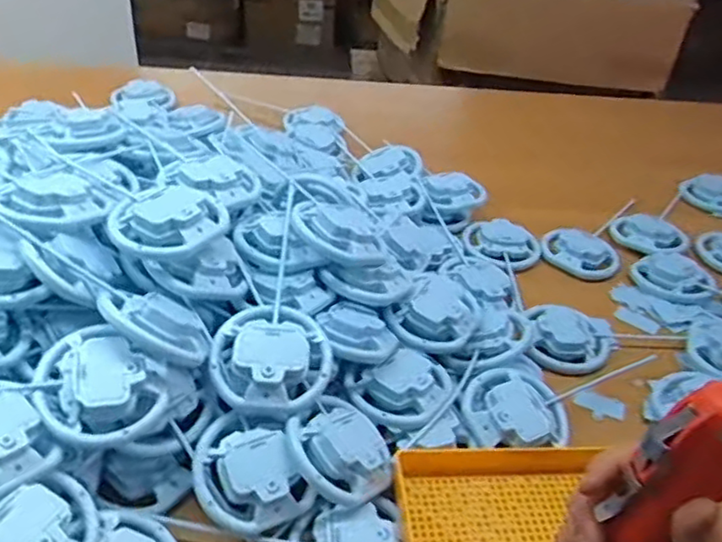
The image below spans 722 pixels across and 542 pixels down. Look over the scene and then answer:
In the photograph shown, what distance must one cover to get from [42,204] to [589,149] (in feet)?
3.229

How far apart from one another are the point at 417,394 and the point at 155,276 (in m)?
0.268

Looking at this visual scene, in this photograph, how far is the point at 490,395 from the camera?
2.190 feet

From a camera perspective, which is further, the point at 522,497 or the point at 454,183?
the point at 454,183

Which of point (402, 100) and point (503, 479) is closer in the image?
point (503, 479)

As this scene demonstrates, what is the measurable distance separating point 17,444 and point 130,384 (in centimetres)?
8.7

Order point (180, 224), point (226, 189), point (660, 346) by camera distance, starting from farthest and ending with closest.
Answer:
point (660, 346)
point (226, 189)
point (180, 224)

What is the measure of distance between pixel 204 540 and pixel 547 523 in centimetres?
29.4

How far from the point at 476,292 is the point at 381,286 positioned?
177 millimetres

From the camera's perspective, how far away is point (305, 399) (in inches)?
22.74

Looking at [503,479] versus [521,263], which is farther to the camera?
[521,263]

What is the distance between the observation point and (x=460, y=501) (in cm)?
58.7

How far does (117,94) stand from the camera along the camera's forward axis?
1173 millimetres

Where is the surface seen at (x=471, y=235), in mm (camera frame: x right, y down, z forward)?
(158, -51, 954)

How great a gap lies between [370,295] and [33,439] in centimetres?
32.8

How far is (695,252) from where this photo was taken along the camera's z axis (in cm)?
102.1

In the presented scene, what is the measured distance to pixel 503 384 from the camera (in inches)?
26.44

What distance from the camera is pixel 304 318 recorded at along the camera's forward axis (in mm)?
610

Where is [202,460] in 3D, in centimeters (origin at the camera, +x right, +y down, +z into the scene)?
(-13.0, 15.6, 54.9)

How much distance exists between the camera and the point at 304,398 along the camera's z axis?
578 millimetres

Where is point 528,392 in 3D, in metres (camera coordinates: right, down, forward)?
(0.168, 0.122, 0.669)

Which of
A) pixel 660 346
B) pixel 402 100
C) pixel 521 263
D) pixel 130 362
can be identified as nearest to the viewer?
pixel 130 362

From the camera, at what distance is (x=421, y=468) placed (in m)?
0.601
